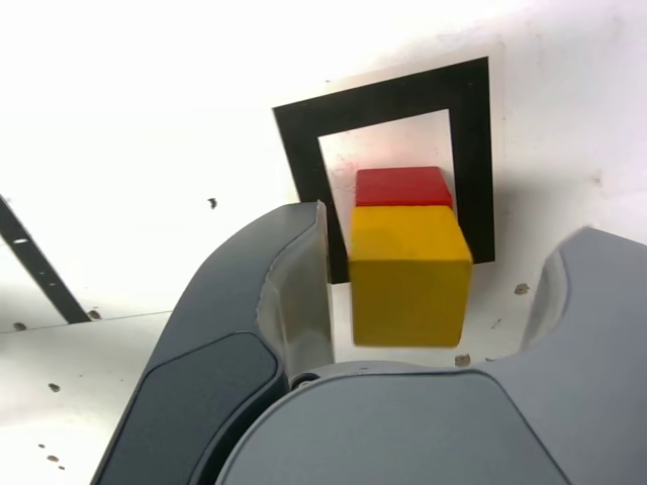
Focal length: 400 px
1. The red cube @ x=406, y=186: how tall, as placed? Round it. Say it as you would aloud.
Four centimetres
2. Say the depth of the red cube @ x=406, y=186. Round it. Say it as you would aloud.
Seventeen centimetres
